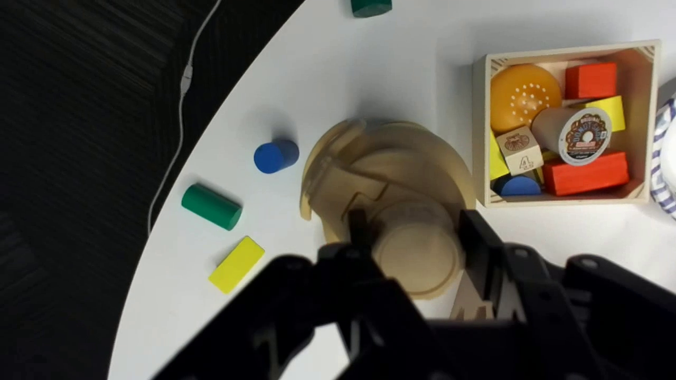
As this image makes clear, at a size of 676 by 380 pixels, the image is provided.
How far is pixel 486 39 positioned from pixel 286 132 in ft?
0.753

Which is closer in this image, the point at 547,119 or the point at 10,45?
the point at 547,119

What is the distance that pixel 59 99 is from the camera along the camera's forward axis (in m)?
1.453

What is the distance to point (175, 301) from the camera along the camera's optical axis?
50.8 cm

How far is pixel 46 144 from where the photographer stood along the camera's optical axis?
1497 mm

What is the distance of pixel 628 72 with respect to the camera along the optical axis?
1.107ft

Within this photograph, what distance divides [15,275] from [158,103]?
100.9cm

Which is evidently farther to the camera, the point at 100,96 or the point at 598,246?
the point at 100,96

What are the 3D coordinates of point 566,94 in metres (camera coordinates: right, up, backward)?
(0.215, 0.093, -0.372)

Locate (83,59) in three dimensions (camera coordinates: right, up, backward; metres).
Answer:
(-0.935, 0.478, -1.406)

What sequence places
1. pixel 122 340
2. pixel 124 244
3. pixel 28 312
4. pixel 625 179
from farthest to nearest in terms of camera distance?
pixel 28 312
pixel 124 244
pixel 122 340
pixel 625 179

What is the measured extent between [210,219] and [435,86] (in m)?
0.292

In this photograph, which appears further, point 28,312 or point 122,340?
point 28,312

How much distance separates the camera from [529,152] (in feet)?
1.164

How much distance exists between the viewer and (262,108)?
43.9 cm

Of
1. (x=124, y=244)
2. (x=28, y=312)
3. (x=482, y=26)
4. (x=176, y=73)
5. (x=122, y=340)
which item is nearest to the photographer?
(x=482, y=26)

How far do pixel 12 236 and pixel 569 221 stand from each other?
78.54 inches

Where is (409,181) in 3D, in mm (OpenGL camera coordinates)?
(30, 4, -171)

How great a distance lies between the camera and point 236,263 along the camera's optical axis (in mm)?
475

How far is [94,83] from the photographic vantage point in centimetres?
141.5

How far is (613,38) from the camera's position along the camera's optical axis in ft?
1.202

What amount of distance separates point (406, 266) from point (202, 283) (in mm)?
409

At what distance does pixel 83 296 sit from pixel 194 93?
98.2 centimetres
